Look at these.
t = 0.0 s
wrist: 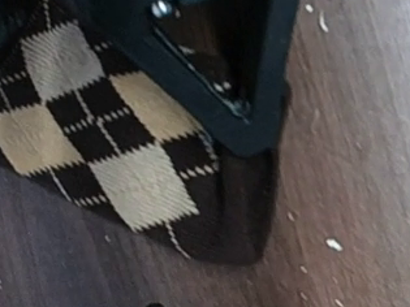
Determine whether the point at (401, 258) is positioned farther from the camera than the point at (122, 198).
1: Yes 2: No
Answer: 2
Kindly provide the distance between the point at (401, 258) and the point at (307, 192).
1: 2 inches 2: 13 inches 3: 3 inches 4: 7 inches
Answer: 1
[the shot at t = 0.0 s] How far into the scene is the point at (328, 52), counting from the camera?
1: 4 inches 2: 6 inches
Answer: 2
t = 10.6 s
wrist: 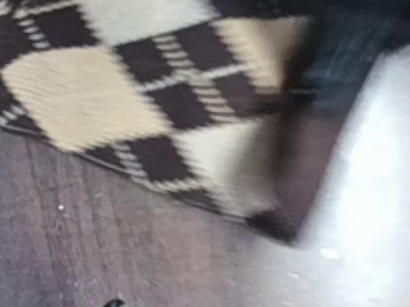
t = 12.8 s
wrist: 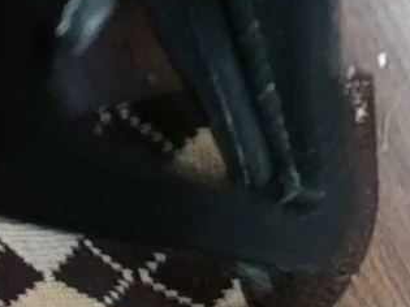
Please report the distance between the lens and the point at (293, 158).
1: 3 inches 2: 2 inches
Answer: 1
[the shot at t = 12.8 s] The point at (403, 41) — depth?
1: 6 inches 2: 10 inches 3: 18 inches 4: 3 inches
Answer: 4
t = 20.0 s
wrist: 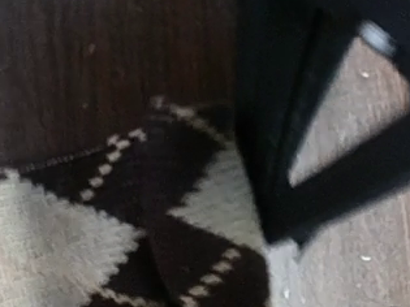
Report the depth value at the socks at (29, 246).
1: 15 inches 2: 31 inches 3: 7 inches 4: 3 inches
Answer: 4
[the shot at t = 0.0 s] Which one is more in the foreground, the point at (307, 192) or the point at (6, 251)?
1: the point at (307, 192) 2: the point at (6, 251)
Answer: 1
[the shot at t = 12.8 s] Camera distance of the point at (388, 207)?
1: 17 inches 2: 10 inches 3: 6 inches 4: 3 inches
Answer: 4
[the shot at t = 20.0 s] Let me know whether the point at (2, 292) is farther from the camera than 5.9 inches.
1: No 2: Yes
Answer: 1
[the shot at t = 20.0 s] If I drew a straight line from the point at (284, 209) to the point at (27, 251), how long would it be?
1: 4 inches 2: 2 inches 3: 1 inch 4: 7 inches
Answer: 2
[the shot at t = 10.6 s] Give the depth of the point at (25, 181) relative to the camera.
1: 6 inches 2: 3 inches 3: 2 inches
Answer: 1
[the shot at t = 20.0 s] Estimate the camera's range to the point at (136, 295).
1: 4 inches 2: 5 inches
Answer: 1
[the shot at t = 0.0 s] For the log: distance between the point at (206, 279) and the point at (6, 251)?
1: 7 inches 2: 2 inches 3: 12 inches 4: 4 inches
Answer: 4
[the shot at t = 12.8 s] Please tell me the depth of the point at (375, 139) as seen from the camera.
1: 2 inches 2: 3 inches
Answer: 2
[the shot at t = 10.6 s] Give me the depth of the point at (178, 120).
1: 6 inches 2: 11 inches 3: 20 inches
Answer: 1
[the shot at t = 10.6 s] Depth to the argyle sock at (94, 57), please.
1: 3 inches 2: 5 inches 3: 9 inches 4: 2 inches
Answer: 2
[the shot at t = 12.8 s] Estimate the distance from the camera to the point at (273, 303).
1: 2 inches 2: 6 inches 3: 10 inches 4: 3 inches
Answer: 4
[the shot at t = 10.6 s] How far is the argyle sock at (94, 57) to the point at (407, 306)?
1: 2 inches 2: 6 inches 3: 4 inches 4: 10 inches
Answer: 2
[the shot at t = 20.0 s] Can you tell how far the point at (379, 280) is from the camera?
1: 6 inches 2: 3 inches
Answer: 1
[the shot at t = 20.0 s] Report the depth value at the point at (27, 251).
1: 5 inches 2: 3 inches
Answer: 2
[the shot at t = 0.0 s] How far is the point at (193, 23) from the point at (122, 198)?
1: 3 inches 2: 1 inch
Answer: 1
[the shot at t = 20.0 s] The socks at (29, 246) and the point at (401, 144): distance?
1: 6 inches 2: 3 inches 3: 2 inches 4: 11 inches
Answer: 2
